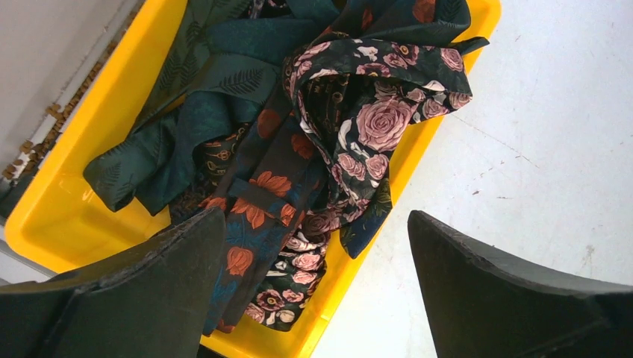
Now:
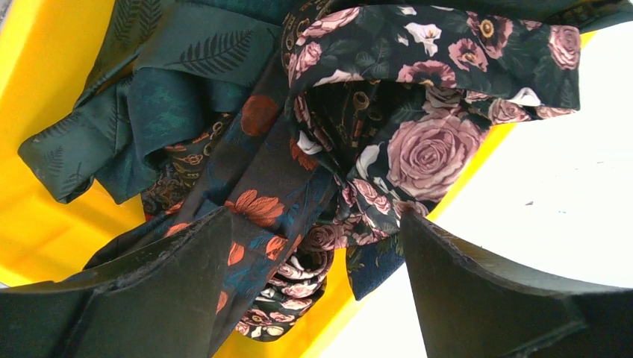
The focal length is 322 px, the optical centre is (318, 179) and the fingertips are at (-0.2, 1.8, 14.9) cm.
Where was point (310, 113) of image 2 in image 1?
[305, 111]
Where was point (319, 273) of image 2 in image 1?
[321, 245]
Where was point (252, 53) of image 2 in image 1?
[263, 82]
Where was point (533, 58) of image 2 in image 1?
[434, 65]
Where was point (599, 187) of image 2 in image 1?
[522, 176]
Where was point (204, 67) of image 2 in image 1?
[234, 89]
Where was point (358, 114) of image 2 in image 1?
[337, 106]
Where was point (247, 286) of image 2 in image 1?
[266, 250]
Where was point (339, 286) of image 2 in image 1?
[338, 262]
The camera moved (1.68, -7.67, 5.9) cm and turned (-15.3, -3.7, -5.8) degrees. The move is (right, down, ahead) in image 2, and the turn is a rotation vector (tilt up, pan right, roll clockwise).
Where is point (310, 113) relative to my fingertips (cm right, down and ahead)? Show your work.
Match in image 1: (305, 111)
Lens distortion: small
Without the rotation = (305, 111) rotated by (15.3, 3.7, 5.8) degrees = (338, 13)
Disparity in y = 13 - 113 = -100 px
Pixels from centre = 13 - 179 = -166 px
Depth = (focal length · move down - pixels from centre · move ahead) / disparity = (322 · (-7.67) - (-166) · 5.9) / (-100) = (-2469.74 - (-979.4)) / (-100) = -1490.34 / (-100) = 14.9 cm
Right of the camera = (x - centre x) · depth / focal length = (310 - 318) · 14.9 / 322 = -0.4 cm
Down from the camera = (y - centre y) · depth / focal length = (113 - 179) · 14.9 / 322 = -3.1 cm
Offset = (right, down, depth) - fingertips = (-0.4, -3.1, 14.9) - (-0.2, 1.8, 14.9) = (-0.2, -4.9, 0.0) cm
Between the fingers? no
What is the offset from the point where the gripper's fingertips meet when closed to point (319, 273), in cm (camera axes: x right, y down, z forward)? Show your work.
Match in image 1: (321, 245)
Lens distortion: small
Without the rotation = (321, 245) rotated by (15.3, 3.7, 5.8) degrees = (339, 159)
Disparity in y = 159 - 273 = -114 px
Pixels from centre = 159 - 179 = -20 px
Depth = (focal length · move down - pixels from centre · move ahead) / disparity = (322 · (-7.67) - (-20) · 5.9) / (-114) = (-2469.74 - (-118)) / (-114) = -2351.74 / (-114) = 20.6 cm
Right of the camera = (x - centre x) · depth / focal length = (319 - 318) · 20.6 / 322 = 0.1 cm
Down from the camera = (y - centre y) · depth / focal length = (273 - 179) · 20.6 / 322 = 6.0 cm
Offset = (right, down, depth) - fingertips = (0.1, 6.0, 20.6) - (-0.2, 1.8, 14.9) = (0.3, 4.2, 5.7) cm
Between the fingers? no
